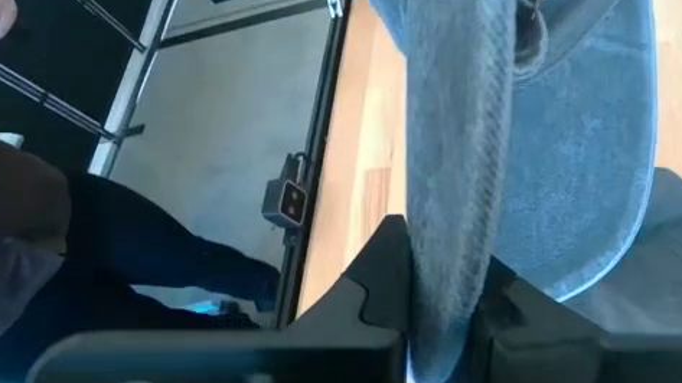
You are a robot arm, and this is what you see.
depth of the spot at (87, 107): 232.7 centimetres.
the spot at (241, 114) depth value: 203.4 centimetres.
the spot at (335, 153) depth: 59.3 centimetres.
nearer item, the spot at (609, 46) vs the spot at (205, 202): The spot at (609, 46).
